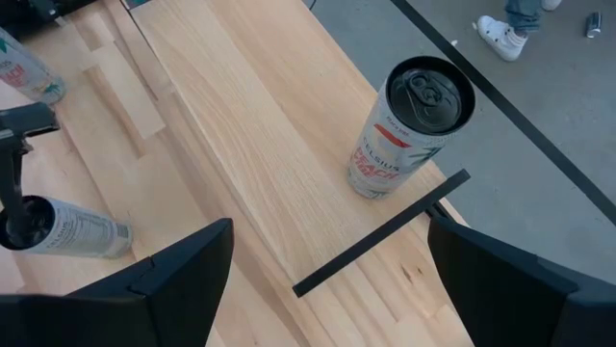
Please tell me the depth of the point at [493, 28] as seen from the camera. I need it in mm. 1566
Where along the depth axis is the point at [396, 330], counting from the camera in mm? 424
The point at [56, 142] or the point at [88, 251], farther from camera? point at [56, 142]
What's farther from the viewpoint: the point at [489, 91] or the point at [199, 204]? point at [489, 91]
